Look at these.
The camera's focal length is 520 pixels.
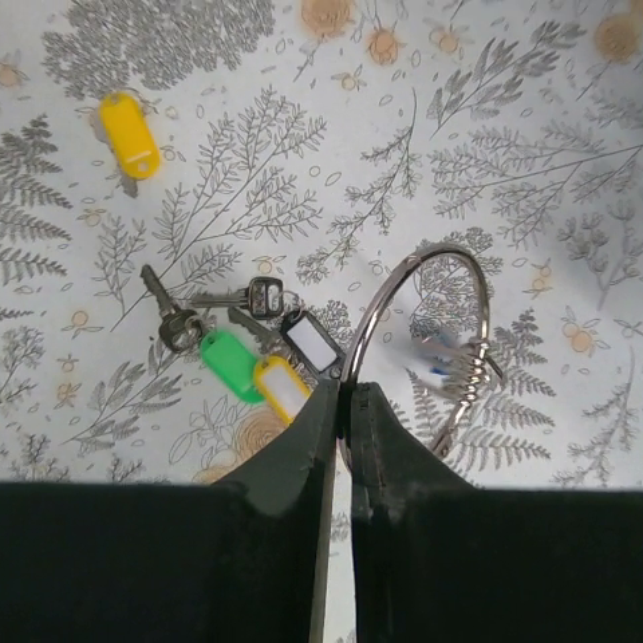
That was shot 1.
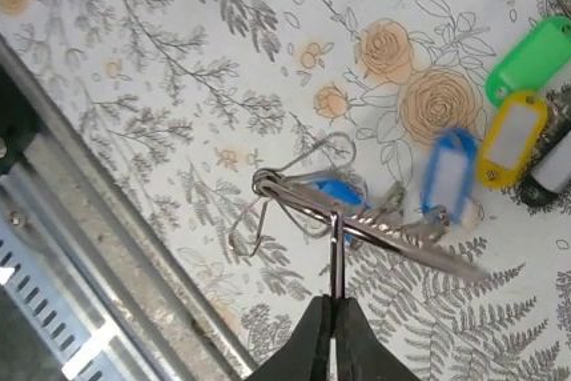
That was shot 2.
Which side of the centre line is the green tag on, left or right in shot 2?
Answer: right
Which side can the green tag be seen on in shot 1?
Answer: left
